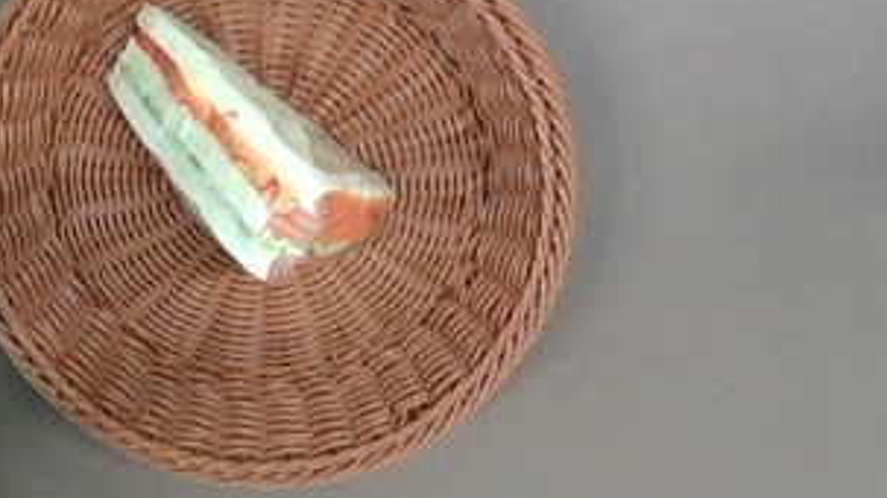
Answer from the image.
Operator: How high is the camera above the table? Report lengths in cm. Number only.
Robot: 57.0
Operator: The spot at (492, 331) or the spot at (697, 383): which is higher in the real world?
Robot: spot at (492, 331)
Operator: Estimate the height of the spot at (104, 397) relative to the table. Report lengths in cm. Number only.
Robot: 4.5
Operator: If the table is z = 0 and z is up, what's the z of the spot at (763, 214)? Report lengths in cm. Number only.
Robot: 0.0
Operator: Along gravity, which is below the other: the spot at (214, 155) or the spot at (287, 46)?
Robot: spot at (287, 46)
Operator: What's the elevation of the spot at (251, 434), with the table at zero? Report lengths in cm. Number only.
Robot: 3.8
